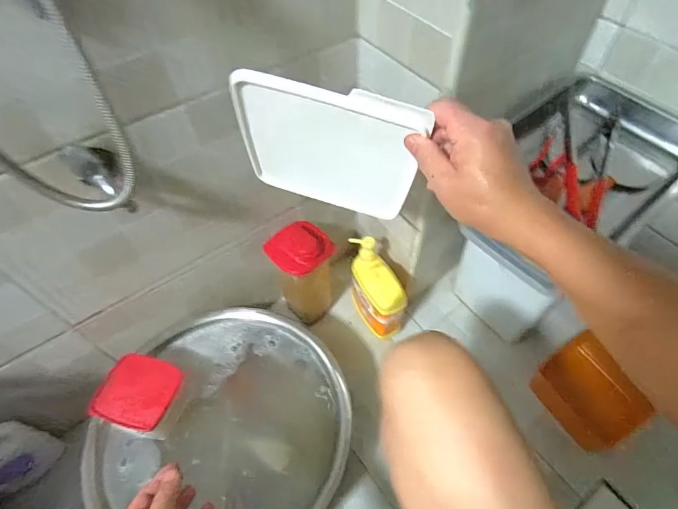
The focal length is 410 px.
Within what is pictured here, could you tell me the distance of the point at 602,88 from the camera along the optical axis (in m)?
0.728

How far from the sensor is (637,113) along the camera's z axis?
706 millimetres

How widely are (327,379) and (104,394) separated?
38.4 centimetres

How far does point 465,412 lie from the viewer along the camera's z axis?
40.4cm

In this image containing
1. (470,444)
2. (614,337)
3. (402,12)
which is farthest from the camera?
(402,12)

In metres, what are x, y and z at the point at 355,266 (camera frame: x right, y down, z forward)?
(0.039, 0.026, 0.902)

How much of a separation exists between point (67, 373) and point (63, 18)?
65.2 centimetres

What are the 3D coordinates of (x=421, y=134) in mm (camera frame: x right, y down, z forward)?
(76, -109, 369)

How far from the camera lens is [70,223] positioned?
2.111 feet

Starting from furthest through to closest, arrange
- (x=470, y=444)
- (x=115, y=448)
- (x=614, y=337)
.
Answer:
(x=115, y=448) → (x=470, y=444) → (x=614, y=337)

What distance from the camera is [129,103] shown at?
48.1cm

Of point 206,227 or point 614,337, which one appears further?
point 206,227

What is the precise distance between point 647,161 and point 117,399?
990 mm

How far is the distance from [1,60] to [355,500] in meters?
0.854

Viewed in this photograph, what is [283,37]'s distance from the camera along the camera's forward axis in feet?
1.925

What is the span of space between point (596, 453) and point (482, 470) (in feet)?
1.962

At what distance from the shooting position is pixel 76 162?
1.631ft

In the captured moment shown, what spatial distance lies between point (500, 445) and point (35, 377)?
2.526 ft

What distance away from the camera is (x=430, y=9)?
52.3 cm

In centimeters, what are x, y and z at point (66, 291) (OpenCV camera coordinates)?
(-43.6, 6.0, 68.1)

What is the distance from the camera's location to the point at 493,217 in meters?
0.329

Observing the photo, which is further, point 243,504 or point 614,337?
point 243,504

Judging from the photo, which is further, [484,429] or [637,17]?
[637,17]
